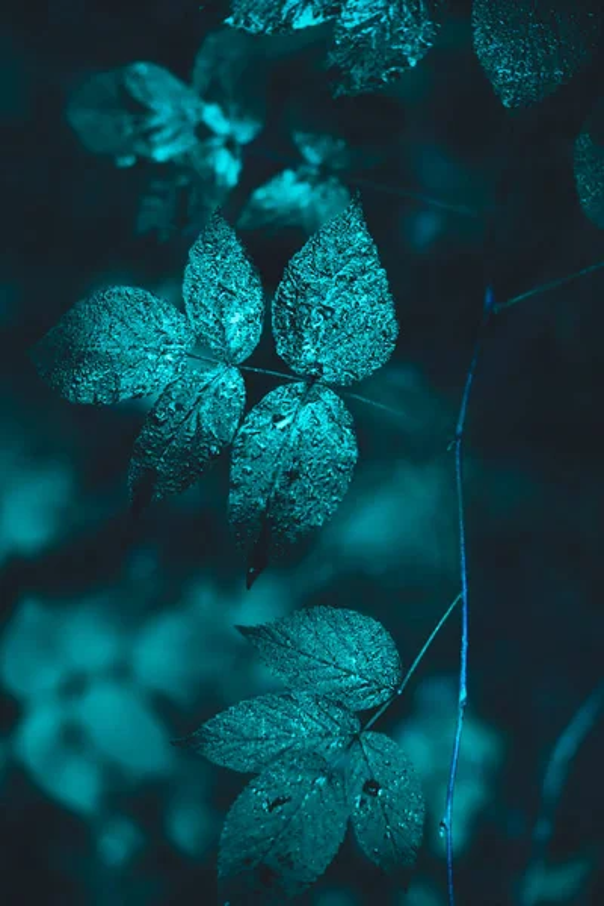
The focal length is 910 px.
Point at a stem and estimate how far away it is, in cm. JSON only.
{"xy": [464, 586], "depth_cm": 38.7}
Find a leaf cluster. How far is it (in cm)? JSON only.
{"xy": [314, 758], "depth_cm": 35.3}
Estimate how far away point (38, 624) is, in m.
0.43
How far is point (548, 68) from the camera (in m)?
0.34
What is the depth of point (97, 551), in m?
0.43
